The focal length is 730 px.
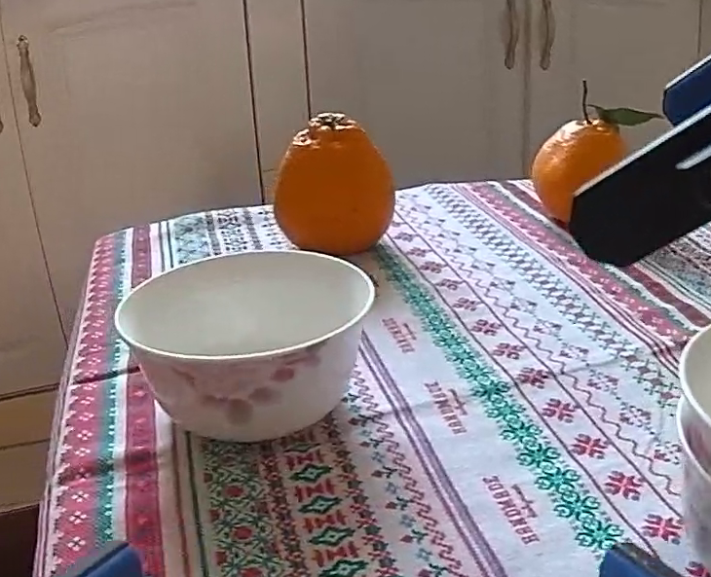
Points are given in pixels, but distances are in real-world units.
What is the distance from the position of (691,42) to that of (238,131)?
85.5cm

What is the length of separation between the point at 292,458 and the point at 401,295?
16.5 centimetres

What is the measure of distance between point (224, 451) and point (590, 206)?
8.12 inches

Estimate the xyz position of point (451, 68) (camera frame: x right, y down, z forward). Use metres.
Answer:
(0.156, -0.368, 1.162)

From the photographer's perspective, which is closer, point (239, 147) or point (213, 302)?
point (213, 302)

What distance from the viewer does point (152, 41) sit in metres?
1.027

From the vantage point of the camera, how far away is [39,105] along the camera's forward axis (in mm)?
1018

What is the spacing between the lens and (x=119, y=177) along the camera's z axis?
3.603 ft

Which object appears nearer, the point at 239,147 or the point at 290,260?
the point at 290,260

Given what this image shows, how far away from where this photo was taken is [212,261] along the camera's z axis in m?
0.352

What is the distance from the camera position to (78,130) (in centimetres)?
105.1

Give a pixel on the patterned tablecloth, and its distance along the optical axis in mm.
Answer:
(438, 493), 271 mm

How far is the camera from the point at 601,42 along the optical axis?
1194mm

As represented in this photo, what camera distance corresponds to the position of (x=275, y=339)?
353 mm

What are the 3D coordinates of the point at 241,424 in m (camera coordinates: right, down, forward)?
(-0.045, 0.053, 0.280)

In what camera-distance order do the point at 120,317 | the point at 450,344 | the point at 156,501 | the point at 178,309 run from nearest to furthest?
the point at 156,501 → the point at 120,317 → the point at 178,309 → the point at 450,344

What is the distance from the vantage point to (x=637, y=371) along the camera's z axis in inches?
13.48

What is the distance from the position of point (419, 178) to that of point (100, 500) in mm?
1016
